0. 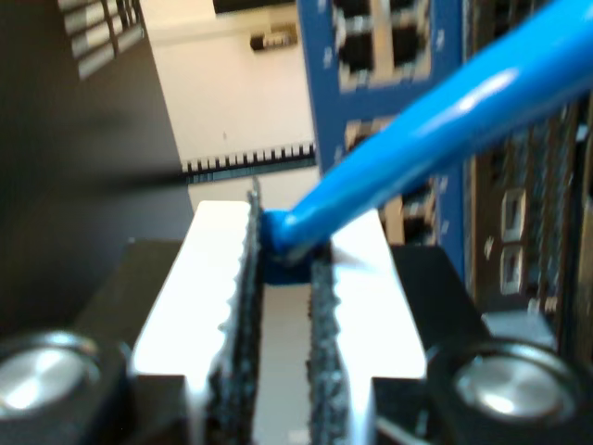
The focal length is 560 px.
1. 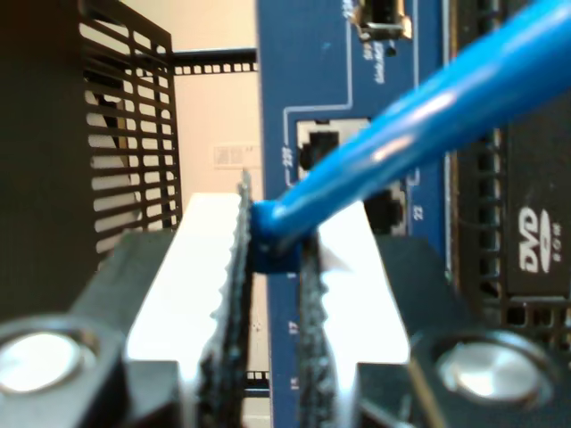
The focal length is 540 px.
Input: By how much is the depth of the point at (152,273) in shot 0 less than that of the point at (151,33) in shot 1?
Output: 0.36 m
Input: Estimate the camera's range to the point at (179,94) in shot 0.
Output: Approx. 2.19 m
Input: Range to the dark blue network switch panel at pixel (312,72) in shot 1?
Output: Approx. 0.13 m
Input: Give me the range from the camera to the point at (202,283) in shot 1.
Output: Approx. 0.08 m
